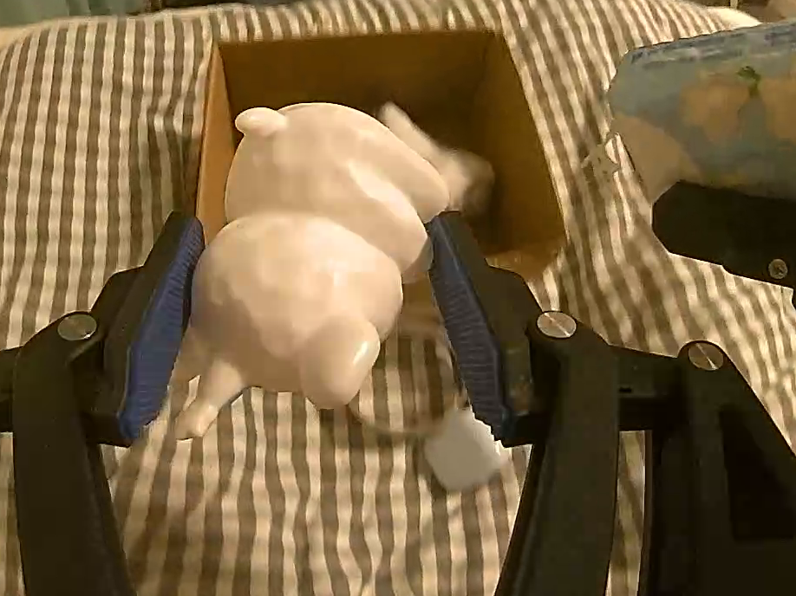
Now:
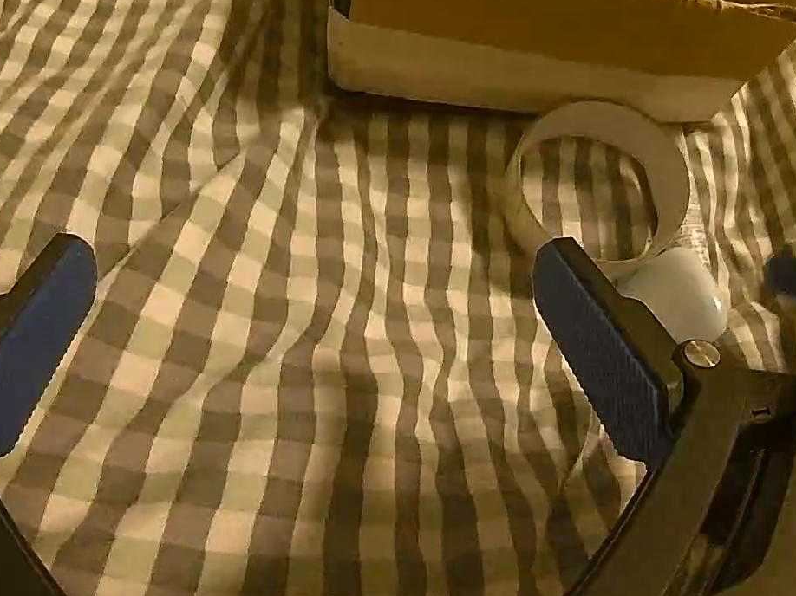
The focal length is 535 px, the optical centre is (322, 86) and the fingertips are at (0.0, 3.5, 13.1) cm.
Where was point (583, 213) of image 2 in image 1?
[403, 388]
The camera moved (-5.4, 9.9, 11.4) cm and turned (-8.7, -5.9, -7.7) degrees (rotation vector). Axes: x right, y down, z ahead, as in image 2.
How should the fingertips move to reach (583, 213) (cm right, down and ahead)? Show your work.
In image 1: (403, 388)
Lens distortion: too large to triangulate
Depth by eye ≈ 21.4 cm
Right of the camera ≈ 11.6 cm
Down from the camera ≈ 5.7 cm
From the fingertips = (right, down, depth) - fingertips = (11.6, 5.7, 21.4) - (0.0, 3.5, 13.1) = (11.6, 2.2, 8.3) cm
Is that point where the fingertips would close? no
